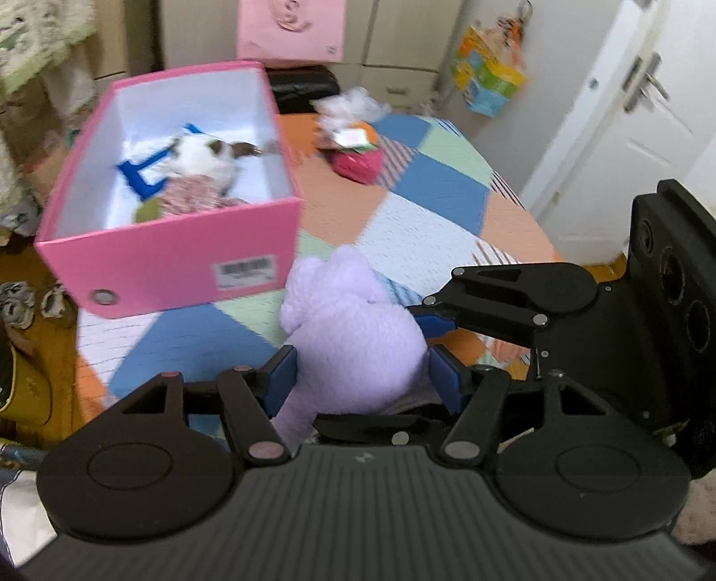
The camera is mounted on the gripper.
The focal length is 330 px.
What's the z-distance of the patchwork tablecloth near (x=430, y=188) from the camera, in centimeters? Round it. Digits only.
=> 44
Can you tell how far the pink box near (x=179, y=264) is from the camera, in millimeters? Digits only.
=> 225
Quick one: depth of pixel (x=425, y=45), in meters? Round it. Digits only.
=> 1.07
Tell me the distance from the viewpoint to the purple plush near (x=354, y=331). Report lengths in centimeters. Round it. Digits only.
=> 15
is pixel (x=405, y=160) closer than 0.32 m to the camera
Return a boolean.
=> False
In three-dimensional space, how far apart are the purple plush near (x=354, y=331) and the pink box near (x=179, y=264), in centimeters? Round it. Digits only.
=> 15
